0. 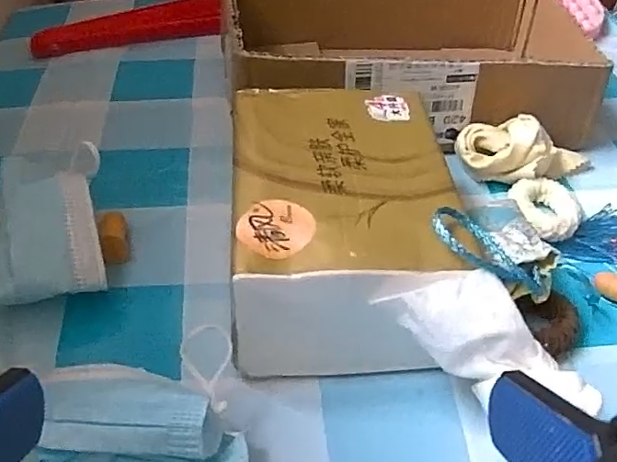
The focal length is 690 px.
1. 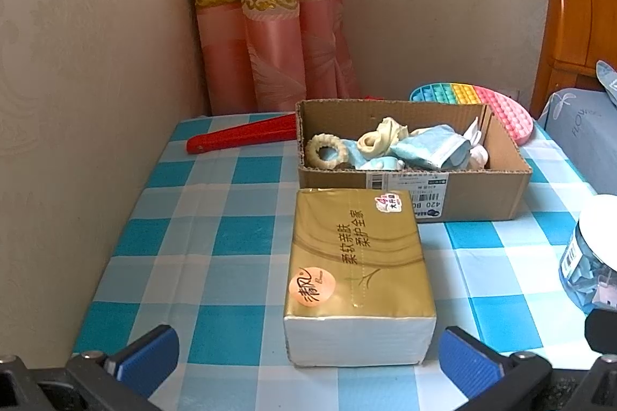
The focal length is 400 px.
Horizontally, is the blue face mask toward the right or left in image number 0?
left
